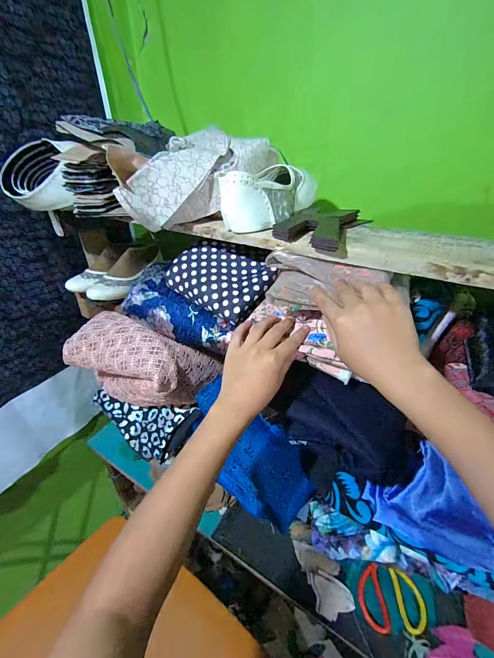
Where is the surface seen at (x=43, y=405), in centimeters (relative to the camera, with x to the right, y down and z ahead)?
(-56.9, 21.3, 81.1)

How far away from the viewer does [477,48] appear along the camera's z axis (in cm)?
60.1

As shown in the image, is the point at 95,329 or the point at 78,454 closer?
the point at 95,329

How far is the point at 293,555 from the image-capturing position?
2.150 feet

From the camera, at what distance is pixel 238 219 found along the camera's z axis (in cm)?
42.3

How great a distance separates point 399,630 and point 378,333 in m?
0.65

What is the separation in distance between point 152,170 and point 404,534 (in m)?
0.60

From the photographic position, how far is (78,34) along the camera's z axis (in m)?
0.64

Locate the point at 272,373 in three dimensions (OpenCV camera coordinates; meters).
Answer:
(0.030, 0.052, 0.343)

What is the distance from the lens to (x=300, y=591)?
2.005 ft

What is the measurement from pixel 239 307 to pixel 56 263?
574mm

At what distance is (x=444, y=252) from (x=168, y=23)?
0.82 meters

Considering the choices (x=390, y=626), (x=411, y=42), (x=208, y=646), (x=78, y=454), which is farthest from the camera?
(x=78, y=454)

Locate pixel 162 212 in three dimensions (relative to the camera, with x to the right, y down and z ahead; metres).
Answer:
(-0.126, -0.173, 0.432)

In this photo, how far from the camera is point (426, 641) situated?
1.769 ft

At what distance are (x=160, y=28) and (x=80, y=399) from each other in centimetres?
100.1

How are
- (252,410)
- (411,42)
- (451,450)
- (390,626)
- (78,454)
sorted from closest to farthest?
1. (451,450)
2. (252,410)
3. (390,626)
4. (411,42)
5. (78,454)

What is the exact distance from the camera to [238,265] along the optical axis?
1.625 feet

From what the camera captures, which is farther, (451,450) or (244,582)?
(244,582)

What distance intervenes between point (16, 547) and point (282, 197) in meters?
1.25

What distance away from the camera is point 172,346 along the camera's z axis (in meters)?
0.58

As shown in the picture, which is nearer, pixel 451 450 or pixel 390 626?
pixel 451 450

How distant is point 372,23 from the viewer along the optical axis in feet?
2.28
